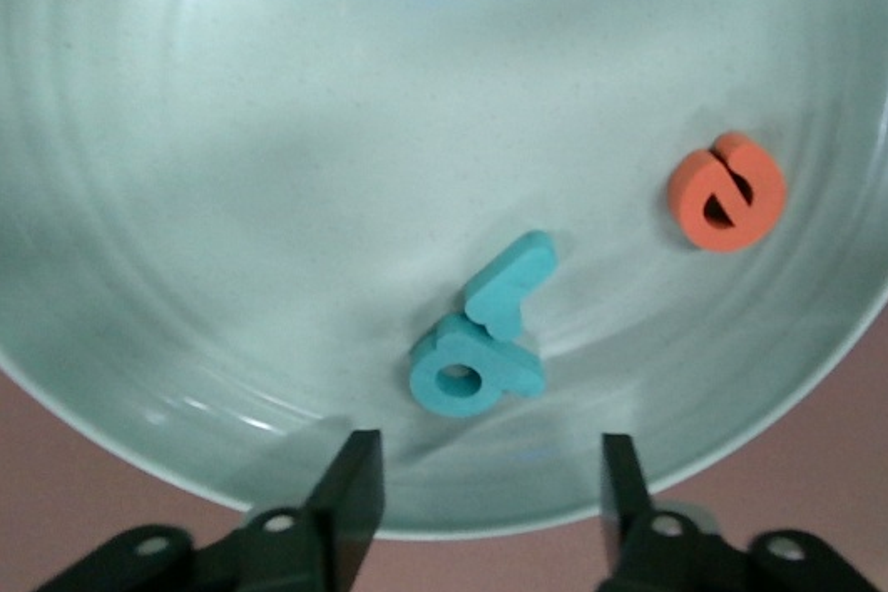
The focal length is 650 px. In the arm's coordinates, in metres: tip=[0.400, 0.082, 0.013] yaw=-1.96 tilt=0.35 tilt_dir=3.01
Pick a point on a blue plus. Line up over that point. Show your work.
Blue plus: pixel (497, 288)
Going straight down, the gripper lands at: (493, 436)
Gap right in the picture ≈ 0.003 m
Gap up in the picture ≈ 0.045 m
Picture right, in the arm's axes = (cos(yaw), sin(yaw)) = (cos(-1.96), sin(-1.96)) = (-0.379, -0.925)
Picture up, in the arm's axes = (-sin(yaw), cos(yaw)) = (0.925, -0.379)
Move = gap right × picture right + gap up × picture up = 0.003 × (-0.379, -0.925) + 0.045 × (0.925, -0.379) = (0.040, -0.020) m
Goal = tip + move = (0.400, 0.082) + (0.040, -0.020) = (0.440, 0.062) m
Distance to move = √(0.040² + (-0.020)²) = 0.045 m
Lined up to begin with (within 0.02 m)? 0.045 ≥ 0.02, so no
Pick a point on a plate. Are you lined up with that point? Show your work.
Plate: pixel (311, 66)
Going straight down, the gripper lands at: (493, 436)
Gap right in the picture ≈ -0.033 m
Gap up in the picture ≈ 0.098 m
Picture right, in the arm's axes = (cos(yaw), sin(yaw)) = (cos(-1.96), sin(-1.96)) = (-0.379, -0.925)
Picture up, in the arm's axes = (-sin(yaw), cos(yaw)) = (0.925, -0.379)
Move = gap right × picture right + gap up × picture up = -0.033 × (-0.379, -0.925) + 0.098 × (0.925, -0.379) = (0.103, -0.007) m
Goal = tip + move = (0.400, 0.082) + (0.103, -0.007) = (0.503, 0.075) m
Distance to move = √(0.103² + (-0.007)²) = 0.103 m
Lined up (within 0.02 m)? 0.103 ≥ 0.02, so no
